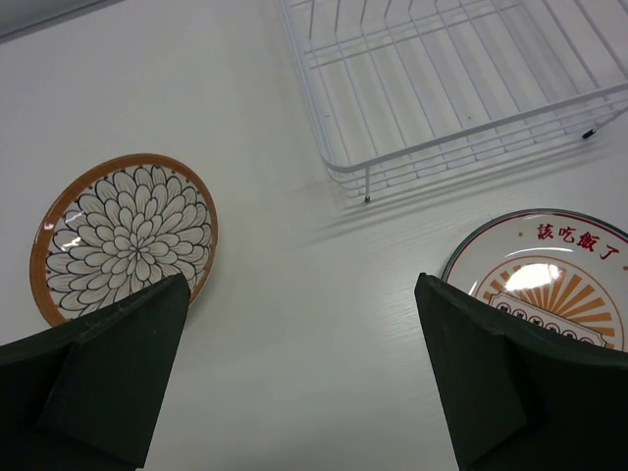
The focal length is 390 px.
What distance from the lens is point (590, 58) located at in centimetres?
41.8

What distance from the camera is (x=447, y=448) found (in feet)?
1.030

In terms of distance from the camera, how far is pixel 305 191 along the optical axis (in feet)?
1.354

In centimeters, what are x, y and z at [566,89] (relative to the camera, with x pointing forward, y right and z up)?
(40.8, 26.7, 15.7)

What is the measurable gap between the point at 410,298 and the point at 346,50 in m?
0.311

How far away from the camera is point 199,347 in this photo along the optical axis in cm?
37.3

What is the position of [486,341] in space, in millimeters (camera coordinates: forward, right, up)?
(90, 40, -25)

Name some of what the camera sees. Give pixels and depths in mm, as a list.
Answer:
- sunburst plate (549,280): 344 mm

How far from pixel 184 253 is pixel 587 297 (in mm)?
384

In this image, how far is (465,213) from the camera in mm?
379

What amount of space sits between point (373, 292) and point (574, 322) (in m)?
0.175

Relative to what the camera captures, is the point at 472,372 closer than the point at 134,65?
Yes

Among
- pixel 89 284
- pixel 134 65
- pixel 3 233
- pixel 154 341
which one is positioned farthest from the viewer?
pixel 134 65

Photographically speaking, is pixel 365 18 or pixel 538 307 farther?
pixel 365 18

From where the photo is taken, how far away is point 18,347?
0.264 feet

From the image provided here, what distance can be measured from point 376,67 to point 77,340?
17.68 inches

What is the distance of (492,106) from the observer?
415mm

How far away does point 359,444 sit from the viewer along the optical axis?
12.77 inches
